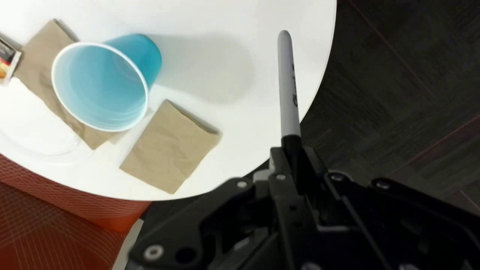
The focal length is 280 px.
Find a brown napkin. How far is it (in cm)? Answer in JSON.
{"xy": [170, 147], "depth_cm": 45.6}
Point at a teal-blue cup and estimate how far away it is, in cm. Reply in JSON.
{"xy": [107, 84], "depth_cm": 34.2}
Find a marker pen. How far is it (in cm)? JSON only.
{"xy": [288, 84], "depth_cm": 18.4}
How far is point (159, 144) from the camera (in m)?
0.454
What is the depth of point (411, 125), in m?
1.253
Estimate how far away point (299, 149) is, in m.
0.162
